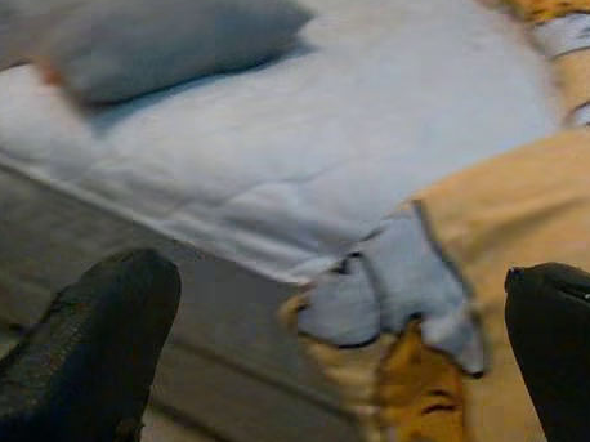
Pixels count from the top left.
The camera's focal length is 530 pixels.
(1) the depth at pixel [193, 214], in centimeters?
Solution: Roughly 63.0 cm.
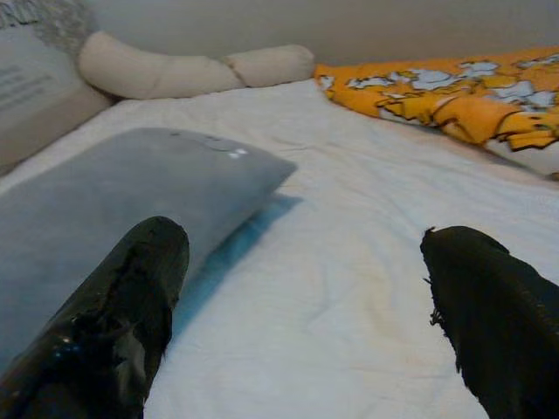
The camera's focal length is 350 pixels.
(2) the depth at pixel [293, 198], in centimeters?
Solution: Roughly 53.8 cm.
